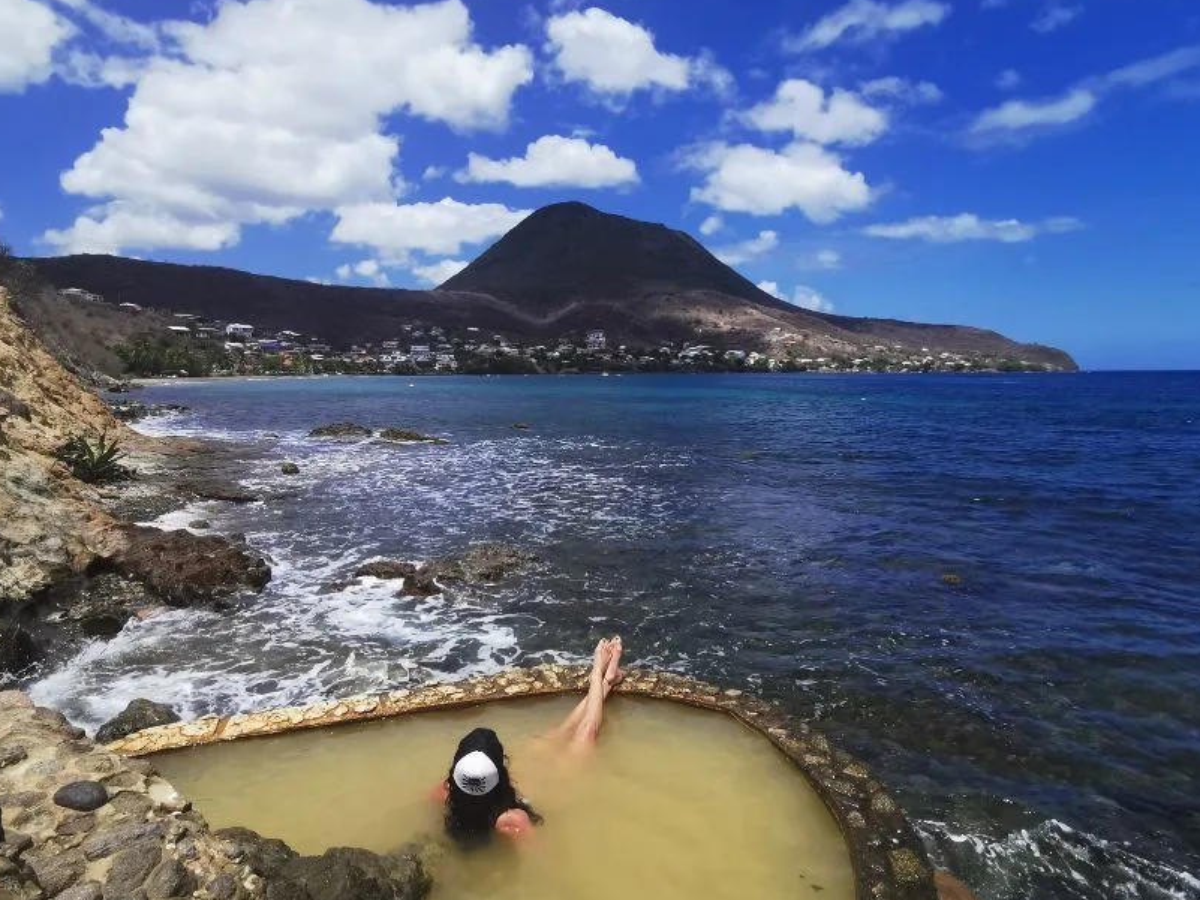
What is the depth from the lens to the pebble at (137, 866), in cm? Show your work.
Edges: (150, 843), (115, 890)
Physical span across the line of sight ≈ 26.5 cm
Span in pixels = √((150 − 115)² + (890 − 843)²) = 59 px
Focal length ≈ 730 px
Depth = focal length × physical span ÷ span in pixels = 730 × 26.5 ÷ 59 = 327.9 cm
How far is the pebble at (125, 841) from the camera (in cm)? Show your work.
Edges: (81, 849), (162, 828)
Physical span across the line of sight ≈ 38.8 cm
Span in pixels = √((162 − 81)² + (849 − 828)²) = 84 px
Depth = focal length × physical span ÷ span in pixels = 730 × 38.8 ÷ 84 = 337.2 cm
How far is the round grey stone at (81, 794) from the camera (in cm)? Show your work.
Edges: (53, 796), (109, 796)
Physical span across the line of sight ≈ 27.9 cm
Span in pixels = 109 − 53 = 56 px
Depth = focal length × physical span ÷ span in pixels = 730 × 27.9 ÷ 56 = 363.7 cm
